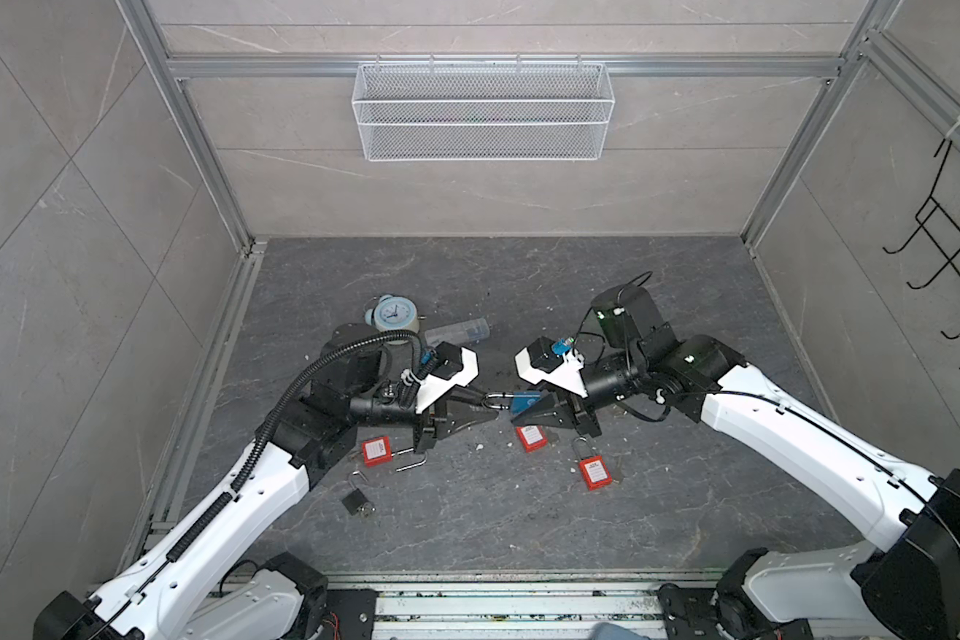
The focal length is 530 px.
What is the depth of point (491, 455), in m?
0.906
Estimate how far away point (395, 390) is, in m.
0.618
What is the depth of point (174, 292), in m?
0.998
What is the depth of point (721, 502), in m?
0.861
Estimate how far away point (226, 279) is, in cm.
122.9
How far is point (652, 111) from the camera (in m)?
1.025
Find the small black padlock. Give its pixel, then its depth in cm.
(357, 503), 85.2 cm
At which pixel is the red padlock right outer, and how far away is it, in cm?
(596, 473), 87.1 cm
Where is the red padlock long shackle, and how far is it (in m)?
(376, 452), 0.892 m
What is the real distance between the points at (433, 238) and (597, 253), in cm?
37.8
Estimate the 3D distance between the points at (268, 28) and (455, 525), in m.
0.878
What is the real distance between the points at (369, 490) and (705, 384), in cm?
57.5
